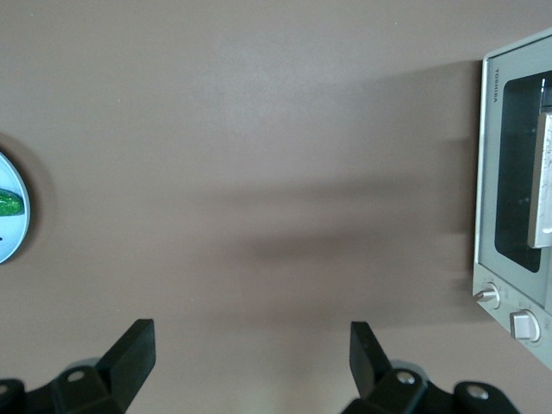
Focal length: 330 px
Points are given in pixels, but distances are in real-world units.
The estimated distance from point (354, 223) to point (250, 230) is 0.166 metres.
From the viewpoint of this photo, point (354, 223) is 0.530 metres away.
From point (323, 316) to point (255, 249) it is 0.166 metres.
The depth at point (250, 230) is 0.536 metres.
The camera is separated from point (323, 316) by 0.568 metres.
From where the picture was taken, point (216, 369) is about 0.595 metres away.
